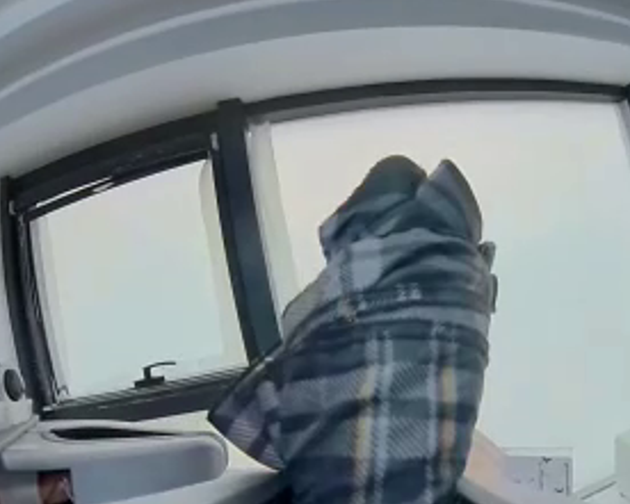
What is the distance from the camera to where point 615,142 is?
1.119 metres

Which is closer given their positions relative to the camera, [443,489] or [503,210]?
[443,489]

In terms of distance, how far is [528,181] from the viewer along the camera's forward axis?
3.645ft

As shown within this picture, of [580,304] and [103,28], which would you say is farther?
[580,304]

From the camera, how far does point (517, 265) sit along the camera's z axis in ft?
3.515

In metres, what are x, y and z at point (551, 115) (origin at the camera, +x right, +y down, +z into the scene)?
(0.903, -0.575, 1.142)

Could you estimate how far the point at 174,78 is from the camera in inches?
36.05

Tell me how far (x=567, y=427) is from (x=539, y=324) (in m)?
0.437

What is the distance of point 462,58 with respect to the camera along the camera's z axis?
0.985 metres

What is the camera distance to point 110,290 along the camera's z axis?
111.5cm

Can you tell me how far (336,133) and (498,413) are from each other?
3.721 feet

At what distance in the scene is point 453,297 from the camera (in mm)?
82

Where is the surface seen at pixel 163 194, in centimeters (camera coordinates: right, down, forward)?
(-50.3, -19.5, 112.9)

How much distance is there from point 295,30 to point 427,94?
51.2 cm

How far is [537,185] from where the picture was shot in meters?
1.107

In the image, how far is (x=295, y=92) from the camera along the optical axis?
111.5cm

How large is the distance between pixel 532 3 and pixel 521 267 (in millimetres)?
893

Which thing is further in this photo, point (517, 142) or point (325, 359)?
point (517, 142)

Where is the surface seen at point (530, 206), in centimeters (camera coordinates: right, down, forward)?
(76.8, -18.6, 109.8)

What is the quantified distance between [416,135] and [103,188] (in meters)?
1.071

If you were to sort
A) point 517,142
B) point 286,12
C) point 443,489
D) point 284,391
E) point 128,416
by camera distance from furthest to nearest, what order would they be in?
point 517,142 > point 128,416 > point 286,12 > point 284,391 > point 443,489

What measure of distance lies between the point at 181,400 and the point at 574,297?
1414mm

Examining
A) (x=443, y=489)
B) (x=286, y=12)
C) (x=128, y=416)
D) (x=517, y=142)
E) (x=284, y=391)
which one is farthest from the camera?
(x=517, y=142)
